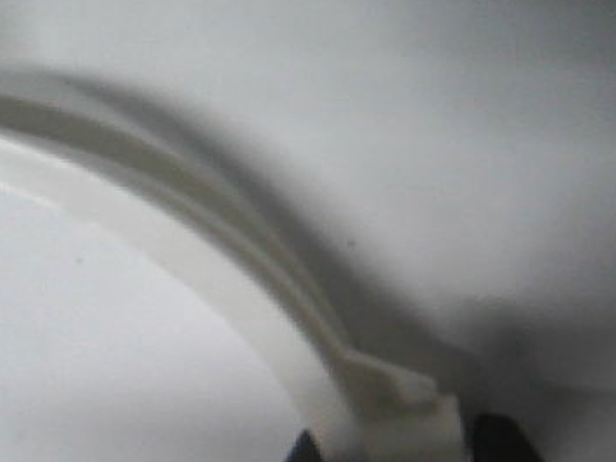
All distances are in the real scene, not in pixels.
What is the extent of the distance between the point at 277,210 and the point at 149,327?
26 mm

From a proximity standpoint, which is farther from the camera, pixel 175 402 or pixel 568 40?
pixel 175 402

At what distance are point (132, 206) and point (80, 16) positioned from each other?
3.0 centimetres

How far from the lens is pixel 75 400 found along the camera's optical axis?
13.2 centimetres

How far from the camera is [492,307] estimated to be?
116mm

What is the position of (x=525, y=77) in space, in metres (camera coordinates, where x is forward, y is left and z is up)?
(0.107, -0.027, 0.020)

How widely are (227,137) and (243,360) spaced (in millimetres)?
32

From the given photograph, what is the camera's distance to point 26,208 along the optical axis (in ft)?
0.40

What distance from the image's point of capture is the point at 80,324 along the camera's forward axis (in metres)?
0.13

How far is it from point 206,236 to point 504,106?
4.1 centimetres

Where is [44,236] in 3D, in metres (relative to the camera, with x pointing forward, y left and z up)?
(0.122, 0.036, -0.001)

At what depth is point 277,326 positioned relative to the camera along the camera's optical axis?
0.339 ft

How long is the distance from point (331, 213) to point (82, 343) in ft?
0.14

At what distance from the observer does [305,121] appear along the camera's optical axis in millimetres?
114

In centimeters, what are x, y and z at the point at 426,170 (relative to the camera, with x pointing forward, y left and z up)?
(11.2, -1.6, 0.8)

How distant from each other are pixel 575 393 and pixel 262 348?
0.151 feet

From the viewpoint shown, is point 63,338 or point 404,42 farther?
point 63,338

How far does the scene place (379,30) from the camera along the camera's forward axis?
10.8 centimetres

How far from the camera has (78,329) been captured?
0.417 ft

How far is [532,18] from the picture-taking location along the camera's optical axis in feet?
0.34
